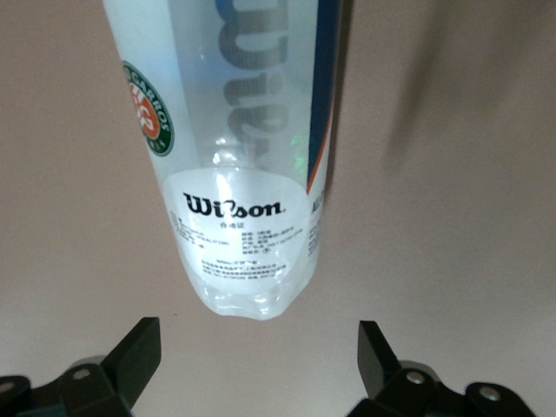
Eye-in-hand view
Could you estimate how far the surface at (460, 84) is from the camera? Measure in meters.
About 0.150 meters.
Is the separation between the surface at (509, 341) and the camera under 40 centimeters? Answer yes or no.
Yes.
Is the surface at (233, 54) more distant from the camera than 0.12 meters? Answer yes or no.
No.
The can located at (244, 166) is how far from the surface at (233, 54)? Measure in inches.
About 1.3 inches.
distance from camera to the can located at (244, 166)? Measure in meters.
About 0.108 meters.
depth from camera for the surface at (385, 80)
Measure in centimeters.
About 15.2 centimeters.
